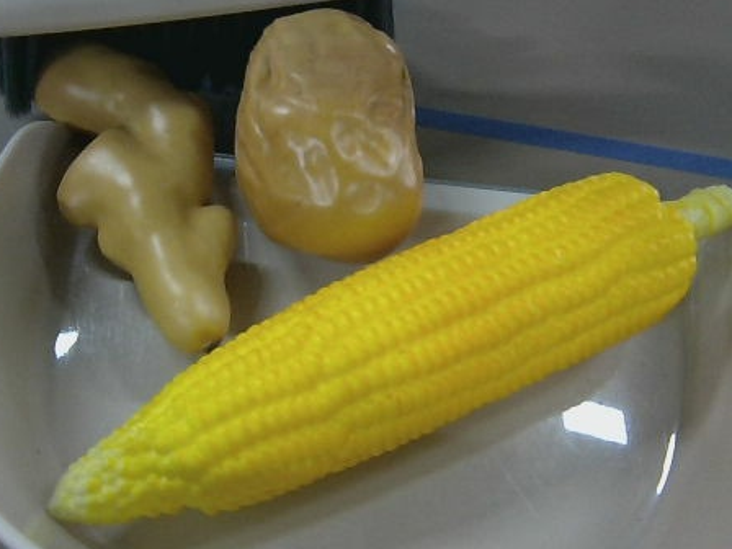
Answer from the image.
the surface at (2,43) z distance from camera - 21.8cm
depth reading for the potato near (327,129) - 20.1cm
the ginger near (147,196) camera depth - 21.6cm
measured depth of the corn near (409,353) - 18.7cm
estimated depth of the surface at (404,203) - 20.4cm
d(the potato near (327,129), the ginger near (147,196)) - 5.6cm
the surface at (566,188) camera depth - 22.0cm
